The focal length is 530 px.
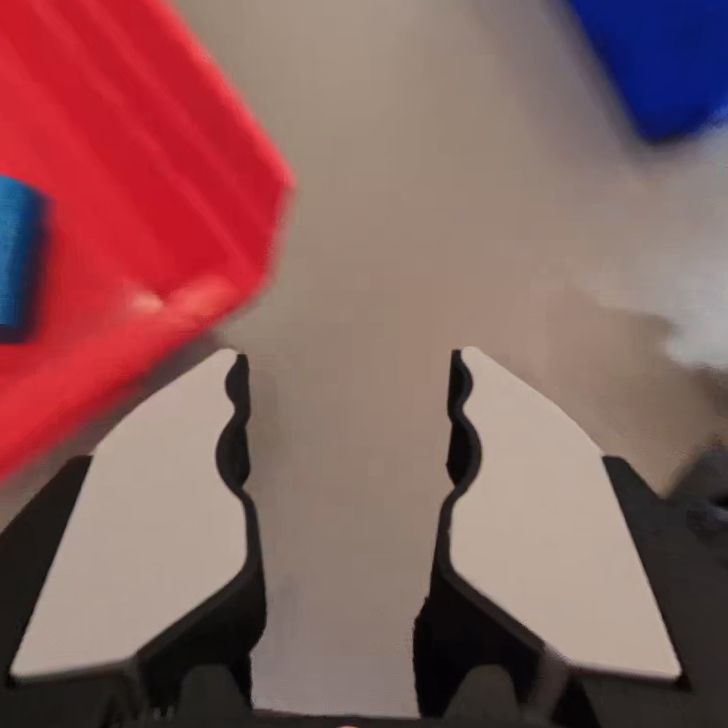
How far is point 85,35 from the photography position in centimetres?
20.3

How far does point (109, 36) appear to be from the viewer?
0.639 ft

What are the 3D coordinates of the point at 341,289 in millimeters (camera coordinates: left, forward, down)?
(13, 295, -40)

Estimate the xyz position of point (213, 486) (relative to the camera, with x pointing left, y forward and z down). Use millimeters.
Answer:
(24, 83, 20)

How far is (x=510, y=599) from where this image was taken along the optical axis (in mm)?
66

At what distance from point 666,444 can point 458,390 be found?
1.043 feet

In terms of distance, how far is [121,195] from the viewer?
25.4cm

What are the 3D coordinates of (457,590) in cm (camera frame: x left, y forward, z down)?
(-1.2, 6.8, 3.0)

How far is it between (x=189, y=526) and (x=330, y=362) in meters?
0.206

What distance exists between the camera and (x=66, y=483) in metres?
0.083

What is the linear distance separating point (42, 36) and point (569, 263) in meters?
0.319

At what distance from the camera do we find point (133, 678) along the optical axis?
58 millimetres

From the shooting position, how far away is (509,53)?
40.7 centimetres

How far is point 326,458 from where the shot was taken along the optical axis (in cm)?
26.6

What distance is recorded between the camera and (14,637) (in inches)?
2.39

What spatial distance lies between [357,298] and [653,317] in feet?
0.779
